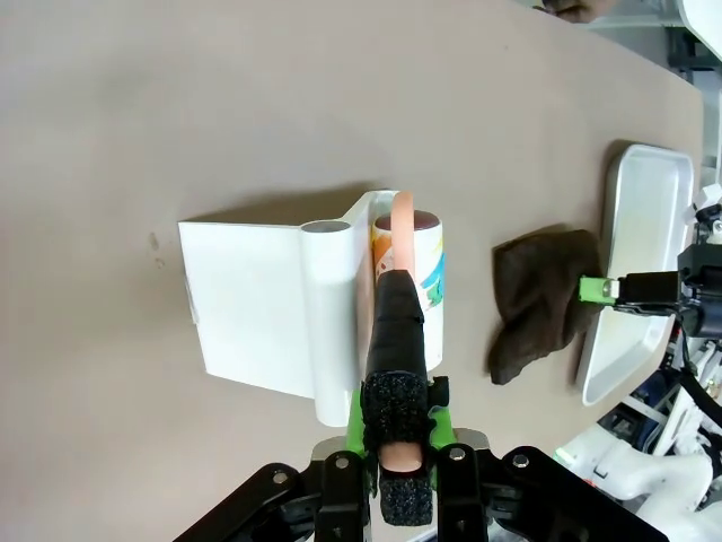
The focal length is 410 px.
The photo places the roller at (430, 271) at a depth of 23.8 centimeters.
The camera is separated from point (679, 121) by 48.9 centimeters.
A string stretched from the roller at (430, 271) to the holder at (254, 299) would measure 10.2 centimeters.
